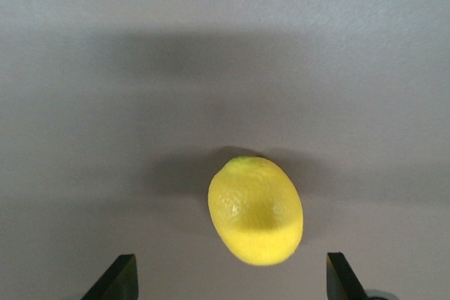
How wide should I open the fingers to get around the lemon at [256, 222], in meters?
Approx. 0.066 meters
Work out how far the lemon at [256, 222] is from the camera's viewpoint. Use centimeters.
Approx. 22.1 centimeters
